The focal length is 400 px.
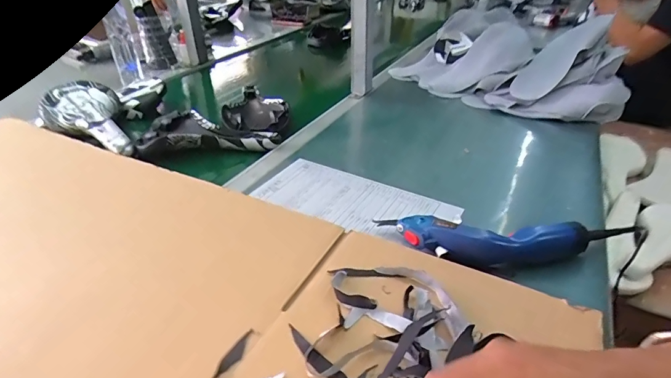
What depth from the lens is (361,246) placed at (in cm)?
48.6

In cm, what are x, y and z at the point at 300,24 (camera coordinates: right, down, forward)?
(-15.5, -71.7, 174.3)

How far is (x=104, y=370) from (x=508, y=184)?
851 mm

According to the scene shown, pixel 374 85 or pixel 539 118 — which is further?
pixel 374 85

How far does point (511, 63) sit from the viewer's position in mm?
1071

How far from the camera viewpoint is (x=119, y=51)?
1144 mm

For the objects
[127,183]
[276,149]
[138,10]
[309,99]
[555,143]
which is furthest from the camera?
[309,99]

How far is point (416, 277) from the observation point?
17.40 inches

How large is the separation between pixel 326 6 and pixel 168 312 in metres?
1.872

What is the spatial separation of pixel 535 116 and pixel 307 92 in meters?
1.288

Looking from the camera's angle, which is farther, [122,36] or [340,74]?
[340,74]

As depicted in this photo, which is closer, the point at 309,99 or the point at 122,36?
the point at 122,36

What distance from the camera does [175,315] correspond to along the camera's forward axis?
42.2 cm

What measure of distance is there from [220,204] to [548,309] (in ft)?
1.429

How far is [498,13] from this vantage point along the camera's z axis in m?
1.126

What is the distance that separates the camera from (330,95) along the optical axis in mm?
1917

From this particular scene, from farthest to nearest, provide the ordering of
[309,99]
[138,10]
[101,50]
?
[309,99] → [101,50] → [138,10]

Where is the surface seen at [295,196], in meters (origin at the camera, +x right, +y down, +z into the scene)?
(-0.061, 0.011, 0.615)

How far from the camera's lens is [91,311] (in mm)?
432

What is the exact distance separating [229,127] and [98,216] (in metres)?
0.300

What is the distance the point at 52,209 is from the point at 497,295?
0.603 metres

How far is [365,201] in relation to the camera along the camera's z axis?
1.993ft

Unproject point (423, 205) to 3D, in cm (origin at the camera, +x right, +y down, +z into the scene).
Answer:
(13.3, 2.6, 60.6)
